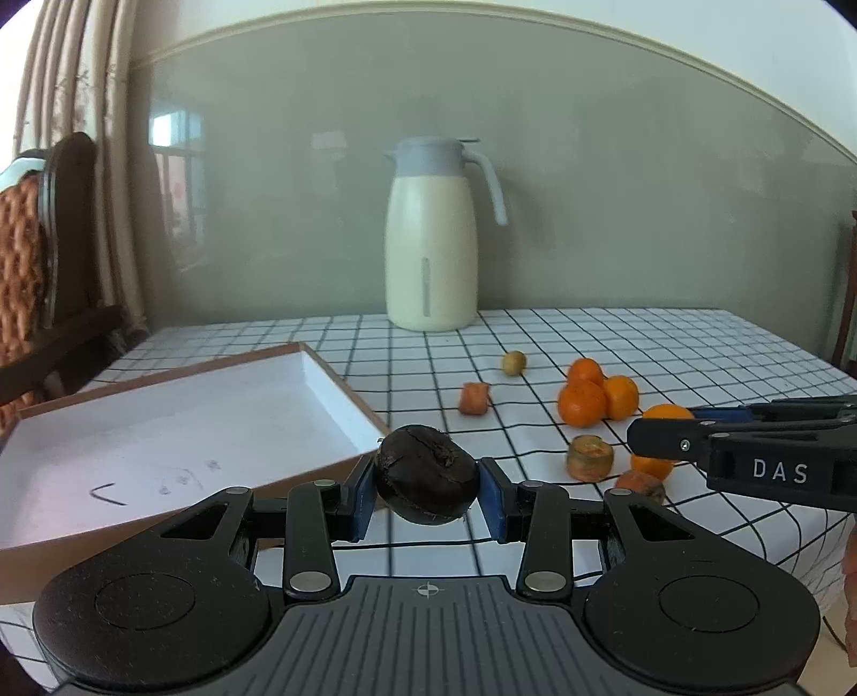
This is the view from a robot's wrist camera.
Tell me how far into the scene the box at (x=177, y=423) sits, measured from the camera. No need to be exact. 317 millimetres.
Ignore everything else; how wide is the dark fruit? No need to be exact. 38 millimetres.
